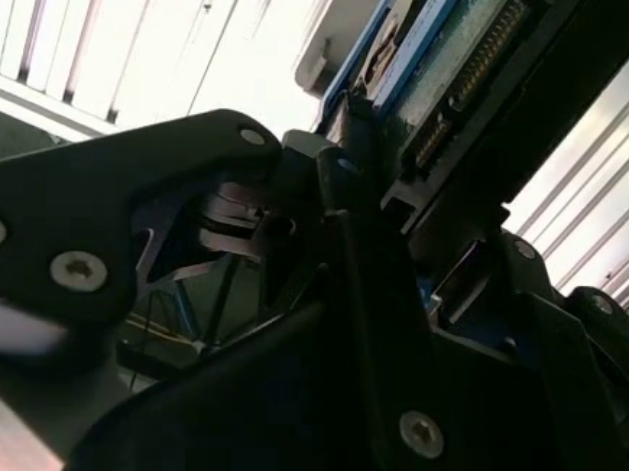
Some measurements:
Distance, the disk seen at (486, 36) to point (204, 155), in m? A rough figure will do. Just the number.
0.06
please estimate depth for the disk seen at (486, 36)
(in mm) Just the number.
107
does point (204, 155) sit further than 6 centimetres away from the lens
yes
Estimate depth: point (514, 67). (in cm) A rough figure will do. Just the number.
10
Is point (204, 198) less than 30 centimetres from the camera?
yes
